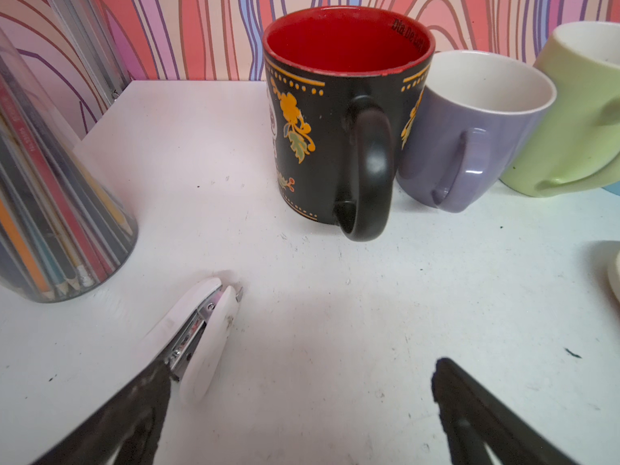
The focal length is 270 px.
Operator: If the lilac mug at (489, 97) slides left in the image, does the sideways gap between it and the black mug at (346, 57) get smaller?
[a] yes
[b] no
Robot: [a]
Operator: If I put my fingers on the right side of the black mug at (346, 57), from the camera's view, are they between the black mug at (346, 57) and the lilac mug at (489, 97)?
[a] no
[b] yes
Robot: [b]
